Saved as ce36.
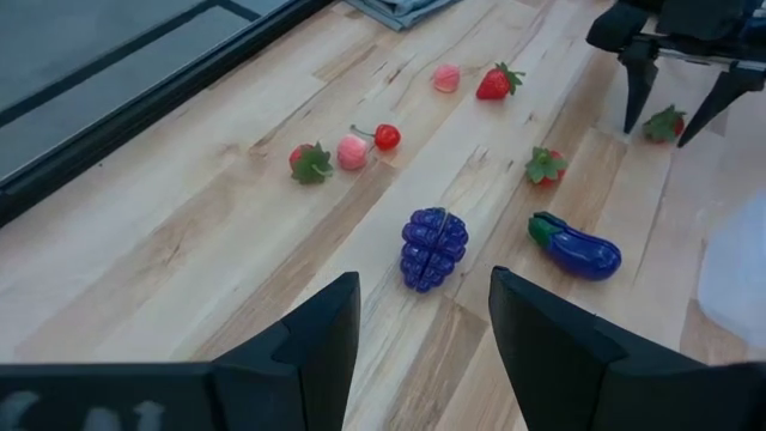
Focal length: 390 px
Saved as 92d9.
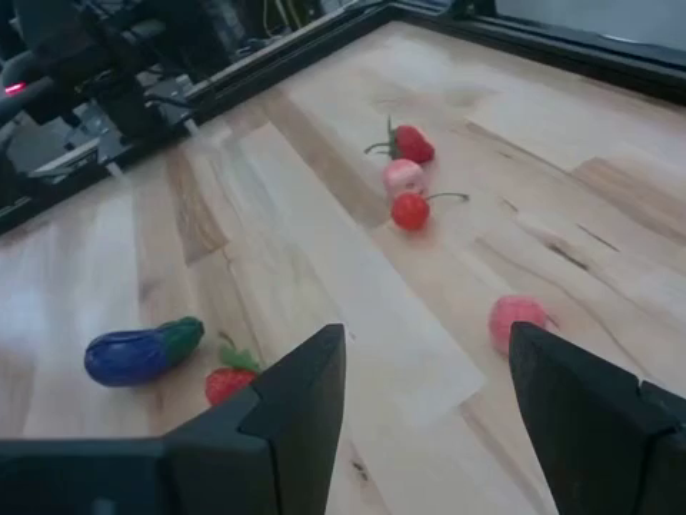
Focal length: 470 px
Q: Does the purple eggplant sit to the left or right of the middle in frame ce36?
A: right
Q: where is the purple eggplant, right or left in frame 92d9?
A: left
